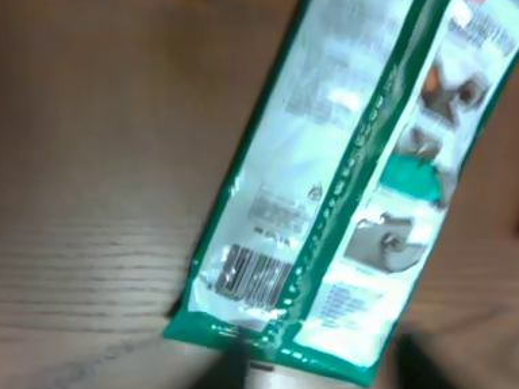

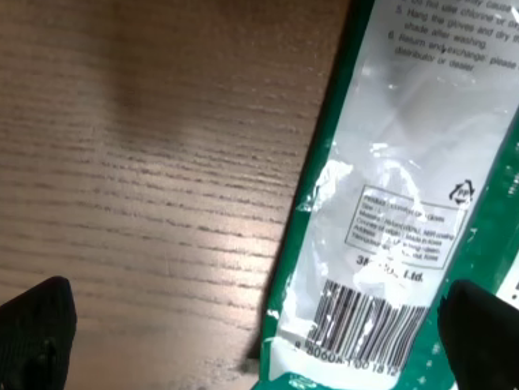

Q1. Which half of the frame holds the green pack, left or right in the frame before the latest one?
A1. right

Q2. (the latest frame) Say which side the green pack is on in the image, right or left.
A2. right

